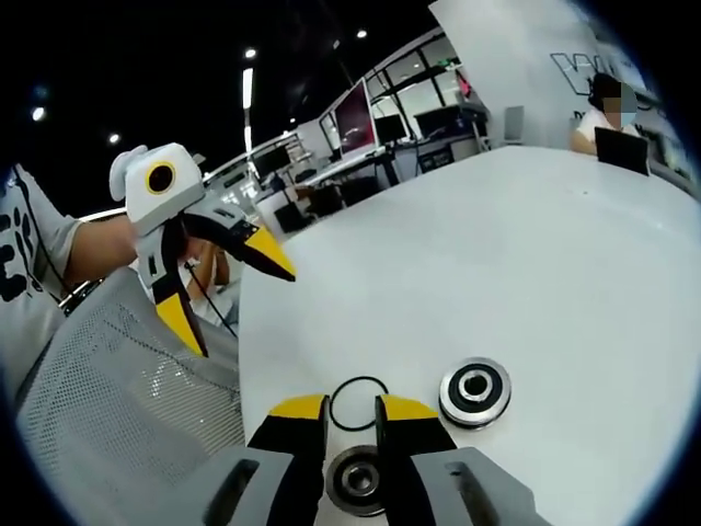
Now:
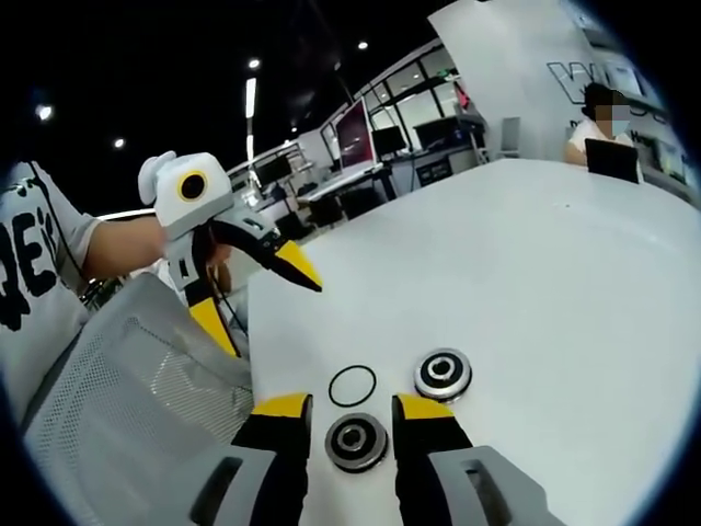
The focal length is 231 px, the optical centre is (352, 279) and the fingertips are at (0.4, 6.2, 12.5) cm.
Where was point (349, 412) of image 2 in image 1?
[357, 443]
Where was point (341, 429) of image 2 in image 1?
[345, 466]
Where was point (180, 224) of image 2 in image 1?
[149, 218]
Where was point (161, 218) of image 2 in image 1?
[130, 213]
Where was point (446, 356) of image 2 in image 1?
[480, 369]
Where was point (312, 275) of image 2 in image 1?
[285, 264]
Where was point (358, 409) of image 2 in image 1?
[367, 437]
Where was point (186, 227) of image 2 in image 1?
[156, 221]
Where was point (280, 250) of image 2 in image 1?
[251, 238]
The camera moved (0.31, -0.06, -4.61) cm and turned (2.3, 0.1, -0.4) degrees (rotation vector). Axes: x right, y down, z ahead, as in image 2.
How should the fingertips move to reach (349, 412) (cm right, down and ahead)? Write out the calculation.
Same point in image 1: (357, 443)
Lens distortion: too large to triangulate
Depth by eye ≈ 16.4 cm
Right of the camera ≈ -0.2 cm
Down from the camera ≈ 10.7 cm
From the fingertips = (right, down, depth) − fingertips = (-0.2, 10.7, 16.4) − (0.4, 6.2, 12.5) = (-0.6, 4.5, 3.9) cm
Between the fingers? no
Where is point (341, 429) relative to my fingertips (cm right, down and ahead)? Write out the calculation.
Same point in image 1: (345, 466)
Lens distortion: too large to triangulate
Depth by eye ≈ 13.6 cm
Right of the camera ≈ -0.8 cm
Down from the camera ≈ 10.3 cm
From the fingertips = (right, down, depth) − fingertips = (-0.8, 10.3, 13.6) − (0.4, 6.2, 12.5) = (-1.2, 4.1, 1.1) cm
Between the fingers? no
